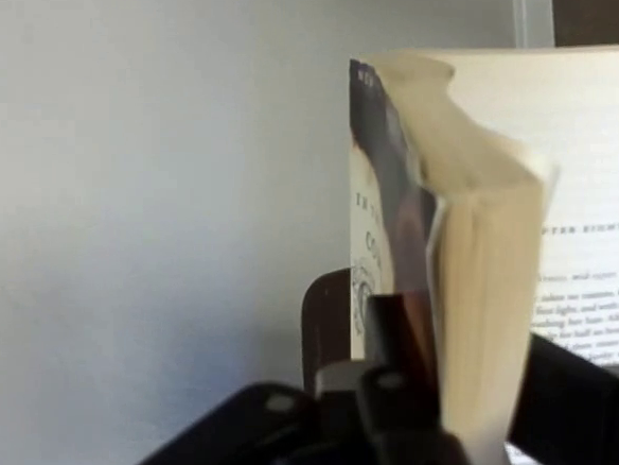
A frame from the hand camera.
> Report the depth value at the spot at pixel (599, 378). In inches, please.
Approximately 5 inches
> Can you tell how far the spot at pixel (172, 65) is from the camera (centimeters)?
Approximately 81 centimeters
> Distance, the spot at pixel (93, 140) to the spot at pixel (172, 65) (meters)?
Approximately 0.13 meters
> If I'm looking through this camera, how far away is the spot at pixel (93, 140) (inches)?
Approximately 29 inches
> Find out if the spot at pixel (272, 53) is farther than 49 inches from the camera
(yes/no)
No
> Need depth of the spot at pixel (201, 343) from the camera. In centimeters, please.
Approximately 80 centimeters
